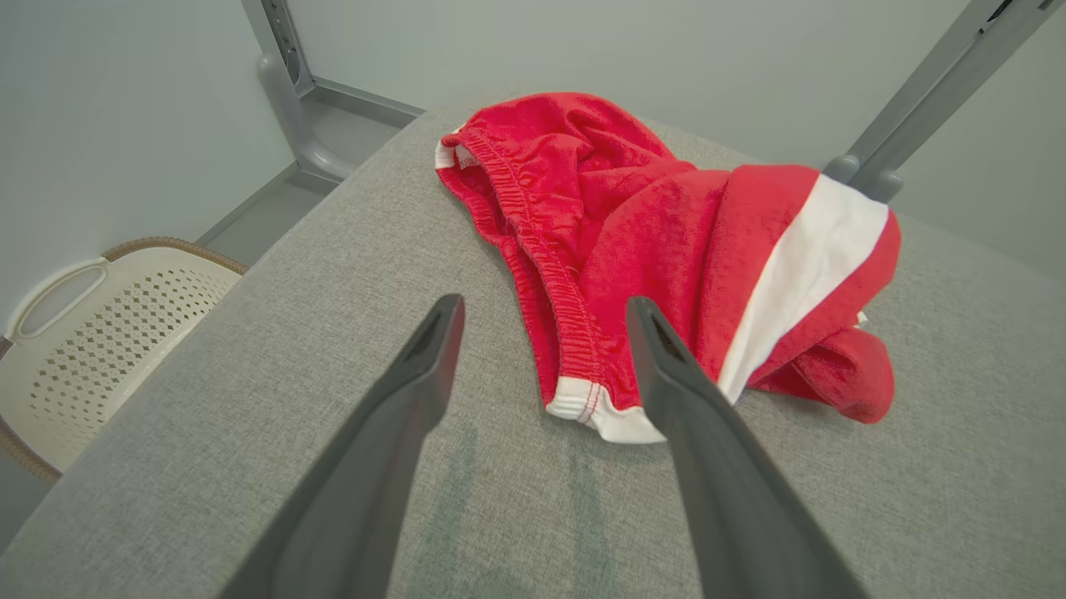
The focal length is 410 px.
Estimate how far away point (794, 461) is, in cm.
18.7
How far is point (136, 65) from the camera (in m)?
0.41
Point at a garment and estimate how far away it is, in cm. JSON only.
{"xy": [756, 246], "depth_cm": 16.8}
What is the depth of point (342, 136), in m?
0.80
